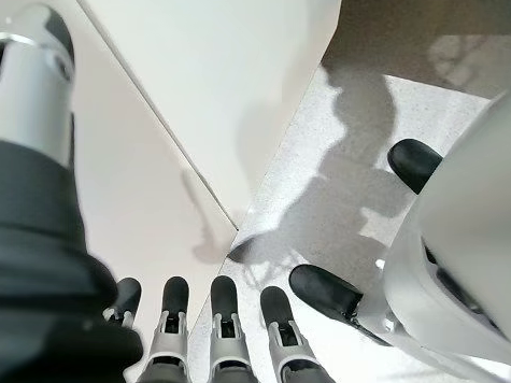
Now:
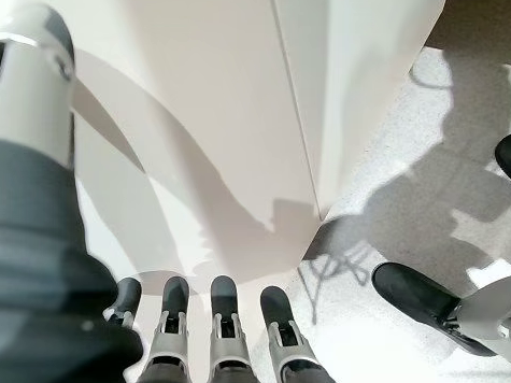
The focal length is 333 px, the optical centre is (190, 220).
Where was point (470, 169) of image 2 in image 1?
[368, 173]
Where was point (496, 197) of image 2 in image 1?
[391, 198]
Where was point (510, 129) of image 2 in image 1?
[399, 136]
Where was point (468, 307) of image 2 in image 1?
[366, 302]
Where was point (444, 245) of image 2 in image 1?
[350, 245]
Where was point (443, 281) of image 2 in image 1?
[350, 279]
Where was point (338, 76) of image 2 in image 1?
[220, 87]
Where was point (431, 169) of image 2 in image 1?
[336, 174]
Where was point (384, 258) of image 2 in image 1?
[299, 260]
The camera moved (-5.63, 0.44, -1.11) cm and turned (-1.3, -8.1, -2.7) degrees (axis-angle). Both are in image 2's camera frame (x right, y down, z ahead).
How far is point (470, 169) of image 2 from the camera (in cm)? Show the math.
Match in image 1: (368, 173)
Lens distortion: too large to triangulate
Estimated depth ≈ 57.1 cm
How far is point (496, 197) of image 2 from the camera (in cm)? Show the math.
Match in image 1: (391, 198)
Lens distortion: too large to triangulate
Estimated depth ≈ 55.0 cm
